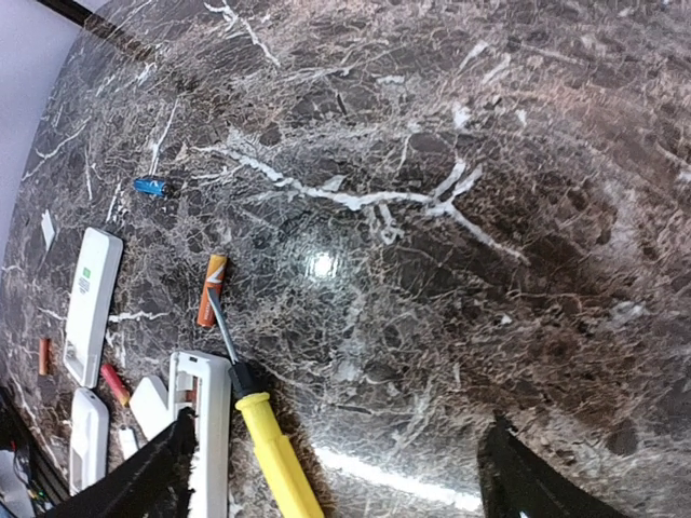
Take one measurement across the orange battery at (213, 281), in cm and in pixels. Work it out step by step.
True size ≈ 4.3 cm
Edge pixels: (204, 326), (219, 254)
Size in pixels = √((219 - 204)² + (326 - 254)²) = 74 px
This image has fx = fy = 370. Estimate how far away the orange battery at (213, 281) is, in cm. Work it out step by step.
Distance from the camera = focal length · true size / size in pixels = 370 · 4.3 / 74 = 21.5 cm
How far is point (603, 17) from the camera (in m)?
0.136
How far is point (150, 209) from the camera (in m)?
0.262
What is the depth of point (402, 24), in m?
0.191
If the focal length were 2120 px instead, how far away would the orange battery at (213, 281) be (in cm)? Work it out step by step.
Distance from the camera = focal length · true size / size in pixels = 2120 · 4.3 / 74 = 123.2 cm
